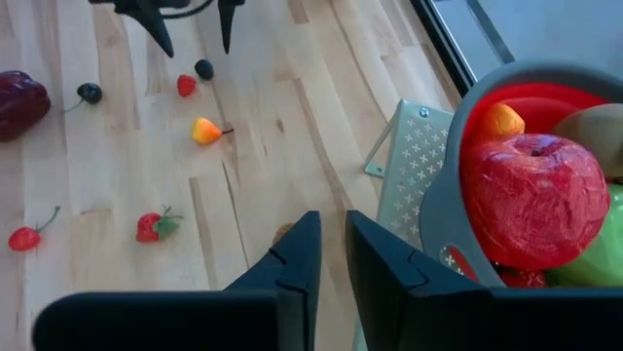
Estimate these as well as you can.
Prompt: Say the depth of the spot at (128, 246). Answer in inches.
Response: 13.7

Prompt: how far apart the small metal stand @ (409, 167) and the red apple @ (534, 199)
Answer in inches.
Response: 4.6

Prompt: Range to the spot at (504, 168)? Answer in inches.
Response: 6.6

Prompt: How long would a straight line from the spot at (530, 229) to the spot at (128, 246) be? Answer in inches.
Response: 14.5

